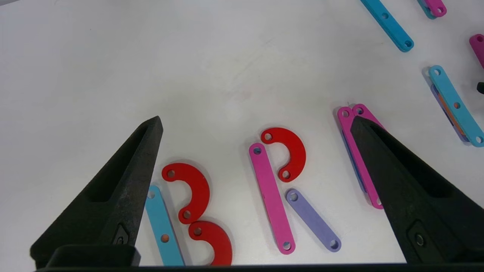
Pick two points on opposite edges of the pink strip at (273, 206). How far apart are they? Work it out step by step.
True size ≈ 13.1 cm
Edges: (254, 143), (288, 253)
Size in pixels = √((288 − 254)² + (253 − 143)²) = 115 px
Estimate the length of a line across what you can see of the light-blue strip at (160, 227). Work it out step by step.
True size ≈ 2.0 cm
Edges: (153, 230), (171, 224)
Size in pixels = √((171 − 153)² + (230 − 224)²) = 19 px
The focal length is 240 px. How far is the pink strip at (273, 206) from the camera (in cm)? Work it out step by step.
Distance = focal length × true size ÷ size in pixels = 240 × 13.1 ÷ 115 = 27.3 cm
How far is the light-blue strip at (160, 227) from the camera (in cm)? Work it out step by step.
Distance = focal length × true size ÷ size in pixels = 240 × 2.0 ÷ 19 = 25.3 cm
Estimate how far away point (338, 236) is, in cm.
28.9
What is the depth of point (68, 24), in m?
0.323
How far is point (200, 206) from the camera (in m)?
0.279
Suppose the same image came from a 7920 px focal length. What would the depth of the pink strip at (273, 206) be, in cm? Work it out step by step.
Distance = focal length × true size ÷ size in pixels = 7920 × 13.1 ÷ 115 = 902.2 cm
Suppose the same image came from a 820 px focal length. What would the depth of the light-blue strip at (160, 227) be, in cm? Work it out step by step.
Distance = focal length × true size ÷ size in pixels = 820 × 2.0 ÷ 19 = 86.3 cm
